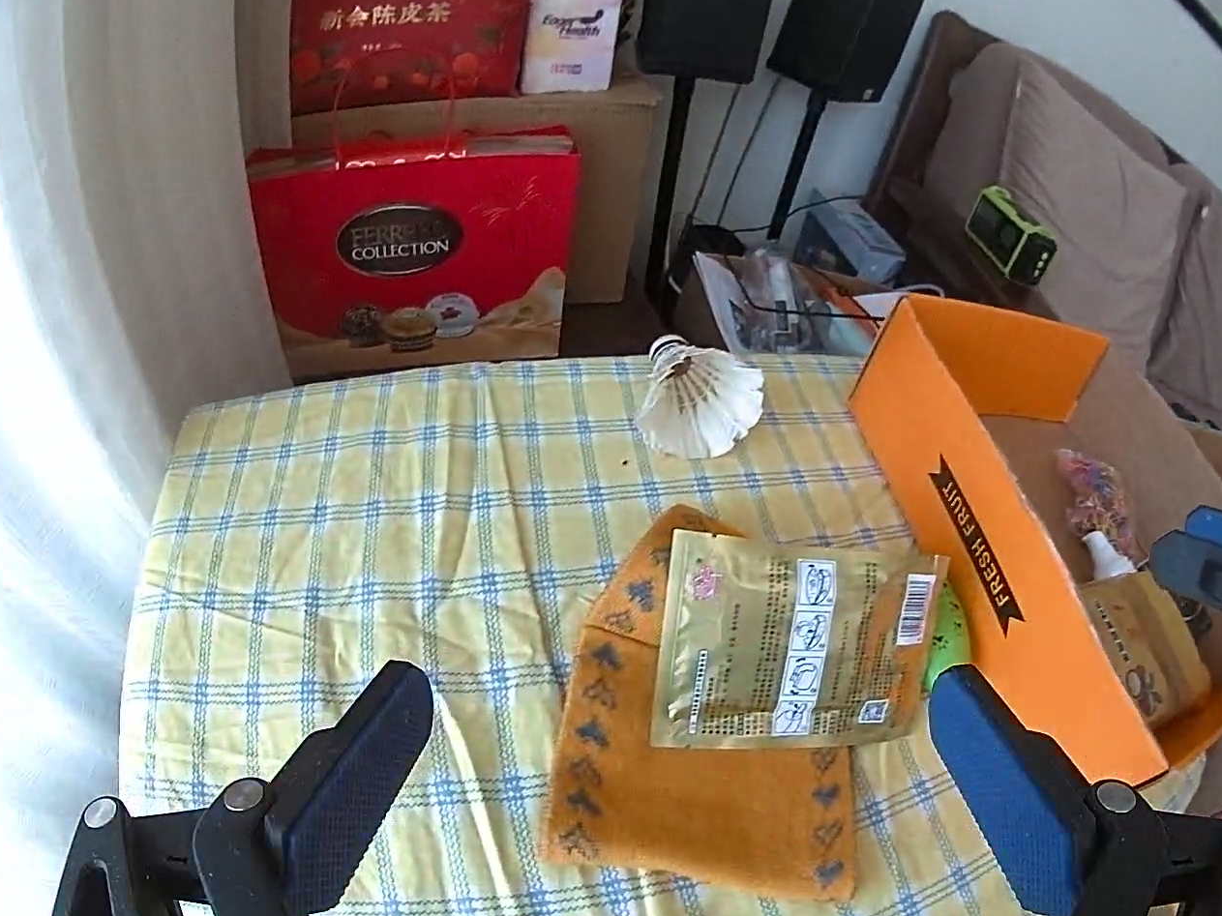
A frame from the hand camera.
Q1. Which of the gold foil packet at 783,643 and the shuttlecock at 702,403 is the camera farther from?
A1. The shuttlecock

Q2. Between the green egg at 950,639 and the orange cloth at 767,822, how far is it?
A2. 12.4 cm

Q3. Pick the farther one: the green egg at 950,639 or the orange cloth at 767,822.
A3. The green egg

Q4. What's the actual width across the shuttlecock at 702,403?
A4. 6.8 cm

